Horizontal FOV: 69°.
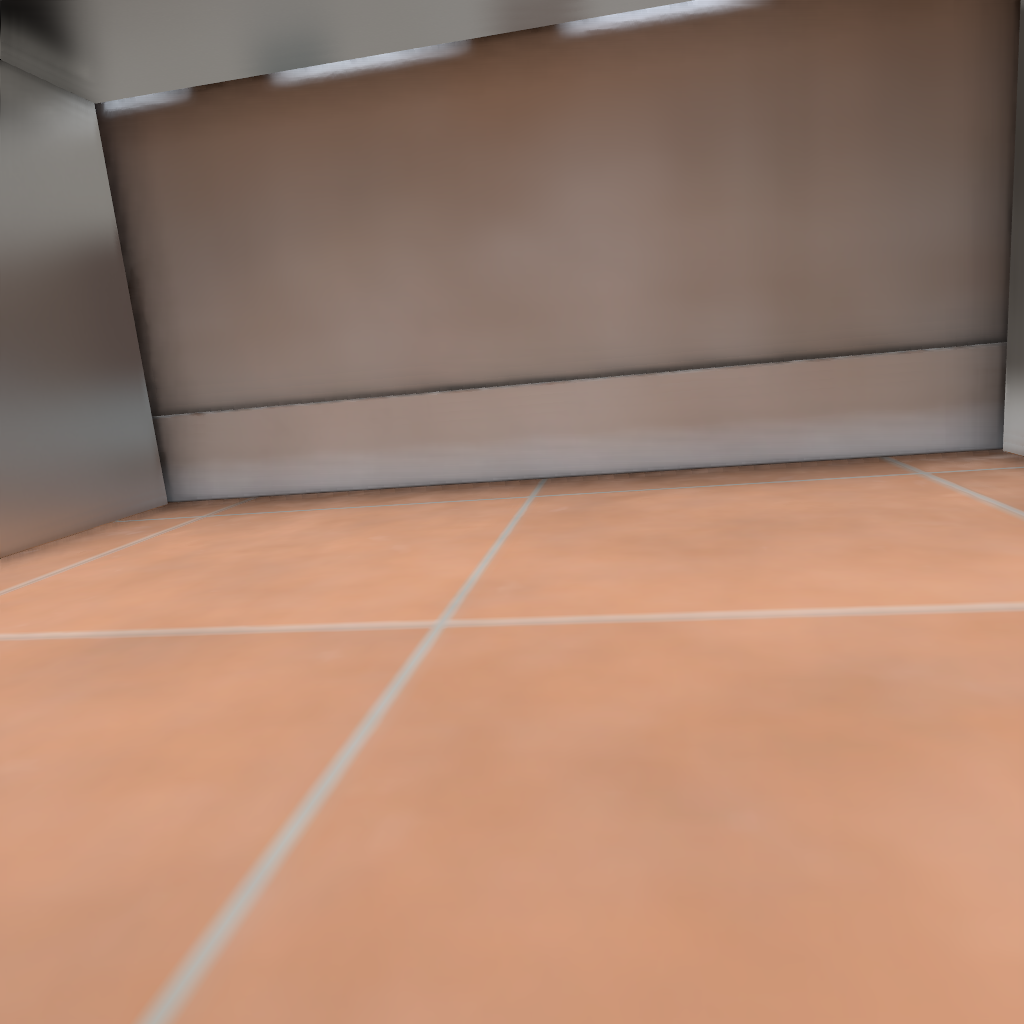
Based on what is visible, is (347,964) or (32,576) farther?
(32,576)

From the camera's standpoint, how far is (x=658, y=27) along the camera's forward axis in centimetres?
61.6

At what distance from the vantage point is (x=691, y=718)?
0.725 ft

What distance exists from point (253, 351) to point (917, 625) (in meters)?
0.644

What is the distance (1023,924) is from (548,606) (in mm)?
216

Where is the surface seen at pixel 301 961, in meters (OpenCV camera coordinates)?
(-0.040, 0.086, 0.142)

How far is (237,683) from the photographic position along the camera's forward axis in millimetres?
279

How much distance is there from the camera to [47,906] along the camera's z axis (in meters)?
0.164

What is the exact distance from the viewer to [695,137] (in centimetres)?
62.9

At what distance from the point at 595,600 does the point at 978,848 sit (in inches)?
7.61

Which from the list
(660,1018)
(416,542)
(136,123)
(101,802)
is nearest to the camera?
(660,1018)

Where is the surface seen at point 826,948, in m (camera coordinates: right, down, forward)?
(0.057, 0.079, 0.133)

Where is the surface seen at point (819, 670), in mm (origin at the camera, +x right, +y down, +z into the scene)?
(102, 53, 245)

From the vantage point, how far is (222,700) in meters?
0.265

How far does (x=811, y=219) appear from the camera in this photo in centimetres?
62.7

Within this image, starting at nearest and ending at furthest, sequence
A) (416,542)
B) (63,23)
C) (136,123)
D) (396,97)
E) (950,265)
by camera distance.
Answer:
(416,542)
(63,23)
(950,265)
(396,97)
(136,123)

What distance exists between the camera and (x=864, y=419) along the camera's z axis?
642mm

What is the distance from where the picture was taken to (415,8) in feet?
1.841

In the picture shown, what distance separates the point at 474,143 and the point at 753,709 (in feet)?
1.945

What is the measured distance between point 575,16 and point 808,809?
63.5cm

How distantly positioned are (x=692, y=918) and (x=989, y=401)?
0.629 metres

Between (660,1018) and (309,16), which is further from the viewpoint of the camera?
(309,16)

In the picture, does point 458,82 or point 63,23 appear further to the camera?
point 458,82
